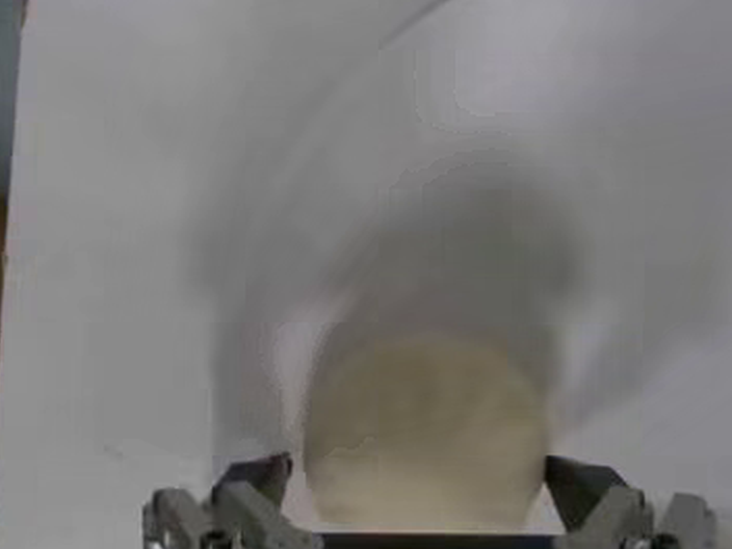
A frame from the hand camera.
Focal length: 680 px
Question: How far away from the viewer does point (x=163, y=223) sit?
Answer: 0.25 meters

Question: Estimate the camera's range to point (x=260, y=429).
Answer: 0.24 meters

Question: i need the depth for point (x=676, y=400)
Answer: 0.24 meters

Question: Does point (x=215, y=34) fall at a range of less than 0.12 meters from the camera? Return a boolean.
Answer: false

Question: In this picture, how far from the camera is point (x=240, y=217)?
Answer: 0.25 meters

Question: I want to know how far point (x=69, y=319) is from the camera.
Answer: 0.25 meters

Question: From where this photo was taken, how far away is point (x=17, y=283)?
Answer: 0.26 meters

